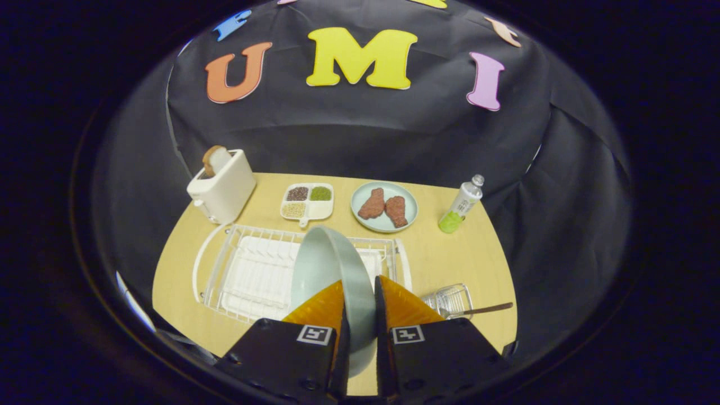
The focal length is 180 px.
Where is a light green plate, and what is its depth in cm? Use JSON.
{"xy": [378, 224], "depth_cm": 50.9}
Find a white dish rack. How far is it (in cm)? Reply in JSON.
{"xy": [246, 293], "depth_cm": 29.8}
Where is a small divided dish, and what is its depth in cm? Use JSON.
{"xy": [306, 206], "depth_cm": 52.3}
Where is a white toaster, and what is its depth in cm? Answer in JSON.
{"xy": [221, 192], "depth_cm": 37.4}
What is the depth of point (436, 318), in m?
0.077
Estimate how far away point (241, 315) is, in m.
0.250
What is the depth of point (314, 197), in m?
0.558
